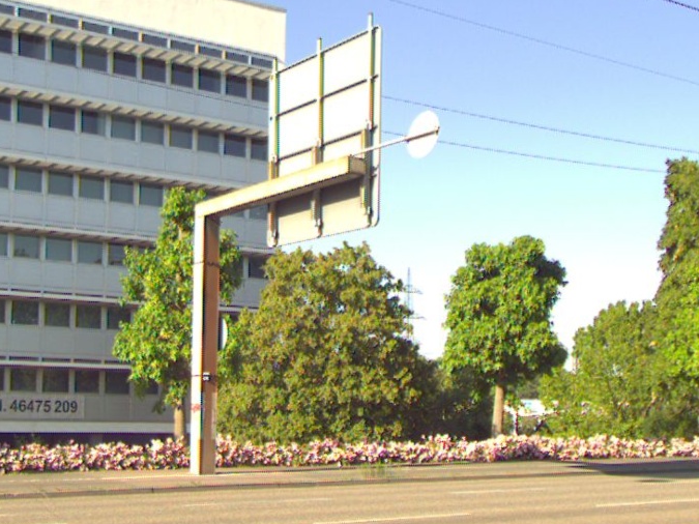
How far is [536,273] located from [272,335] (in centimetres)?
1377

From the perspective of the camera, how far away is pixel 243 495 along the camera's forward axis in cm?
1715

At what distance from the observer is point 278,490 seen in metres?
18.4

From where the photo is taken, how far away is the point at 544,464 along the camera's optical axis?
86.8ft

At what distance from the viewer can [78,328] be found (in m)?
53.9

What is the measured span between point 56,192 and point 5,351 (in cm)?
906

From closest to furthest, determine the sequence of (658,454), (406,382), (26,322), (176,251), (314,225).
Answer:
(314,225)
(176,251)
(658,454)
(406,382)
(26,322)

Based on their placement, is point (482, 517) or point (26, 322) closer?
point (482, 517)

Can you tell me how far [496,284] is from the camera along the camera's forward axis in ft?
108

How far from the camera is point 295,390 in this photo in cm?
4224

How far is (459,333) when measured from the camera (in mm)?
31523

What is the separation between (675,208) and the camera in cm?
4765

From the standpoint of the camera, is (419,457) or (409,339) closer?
(419,457)

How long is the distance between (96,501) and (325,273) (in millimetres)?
30079

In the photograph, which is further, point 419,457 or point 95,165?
point 95,165

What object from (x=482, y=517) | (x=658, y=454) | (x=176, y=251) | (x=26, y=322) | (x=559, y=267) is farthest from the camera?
(x=26, y=322)

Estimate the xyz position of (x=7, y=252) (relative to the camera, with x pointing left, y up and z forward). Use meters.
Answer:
(17.89, 0.59, 51.93)

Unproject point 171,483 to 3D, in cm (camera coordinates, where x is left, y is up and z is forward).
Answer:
(357, -424, 1984)

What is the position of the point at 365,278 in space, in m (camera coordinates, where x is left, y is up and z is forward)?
(-0.58, -0.73, 46.51)

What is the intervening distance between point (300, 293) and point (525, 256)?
19.6 m

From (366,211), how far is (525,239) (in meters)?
13.9

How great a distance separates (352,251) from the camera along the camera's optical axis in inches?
1797

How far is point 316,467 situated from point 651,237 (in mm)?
29022
